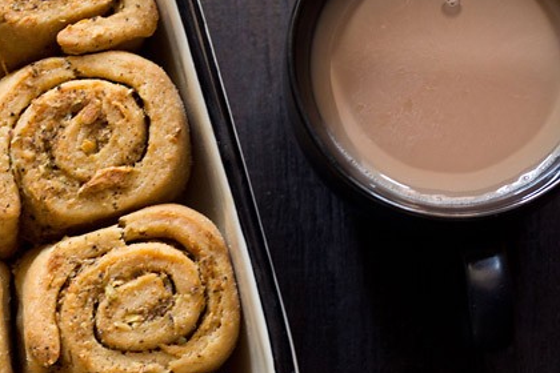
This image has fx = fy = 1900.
1. How far into the scene is the spot at x=355, y=324, counting from the camera?
(A) 603 mm (B) 162 mm (C) 389 mm (D) 251 mm
(A) 603 mm
2. How far into the scene is the mug handle at x=488, y=297, counting from the camera?
(A) 1112 mm (B) 539 mm
(B) 539 mm
3. How far into the scene is the spot at x=60, y=93, counting from the camera?
(A) 547 mm (B) 370 mm (C) 809 mm
(A) 547 mm
4. How far into the scene is the spot at x=363, y=164, counting from the camera?
(A) 261 mm (B) 556 mm
(B) 556 mm
5. How far into the scene is the spot at x=7, y=12, counting from the camera?
(A) 546 mm (B) 1155 mm (C) 122 mm (D) 258 mm
(A) 546 mm
6. Not the pixel distance, the real one: how far is the mug handle at x=488, y=297 from the spot at x=7, y=12?
(A) 263 mm (B) 433 mm (C) 97 mm (D) 160 mm
(D) 160 mm
7. Kindly provide the distance between the spot at x=363, y=164 and the spot at x=60, y=93.
(A) 127 mm (B) 91 mm
(B) 91 mm
